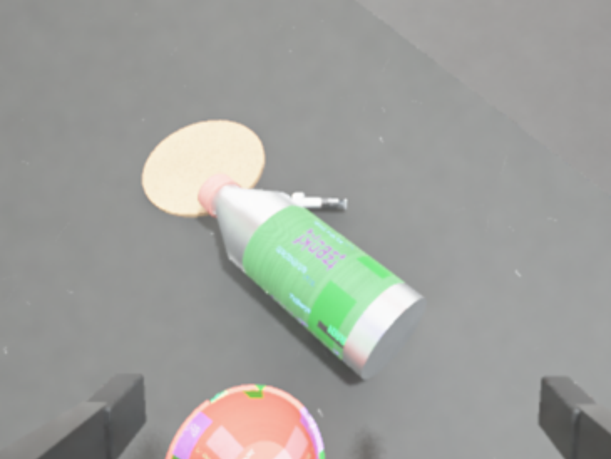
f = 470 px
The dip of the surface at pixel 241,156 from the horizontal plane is 0°.
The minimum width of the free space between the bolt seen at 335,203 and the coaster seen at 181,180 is 41mm.
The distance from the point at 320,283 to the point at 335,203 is 103mm.
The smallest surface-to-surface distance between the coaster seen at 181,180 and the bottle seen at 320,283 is 12mm.
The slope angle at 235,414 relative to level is 62°.
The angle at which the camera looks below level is 55°.
